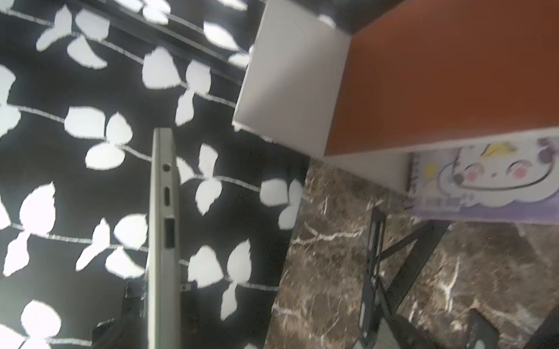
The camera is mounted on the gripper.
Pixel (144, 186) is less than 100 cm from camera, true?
Yes.
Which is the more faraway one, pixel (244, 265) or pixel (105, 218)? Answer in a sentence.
I'd go with pixel (244, 265).
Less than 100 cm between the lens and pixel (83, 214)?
Yes.
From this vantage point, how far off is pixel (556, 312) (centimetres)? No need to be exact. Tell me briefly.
36 cm from the camera.
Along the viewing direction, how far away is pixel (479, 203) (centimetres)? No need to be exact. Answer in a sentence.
It's about 33 cm away.
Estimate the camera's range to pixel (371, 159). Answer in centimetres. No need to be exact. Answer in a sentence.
It's roughly 39 cm from the lens.
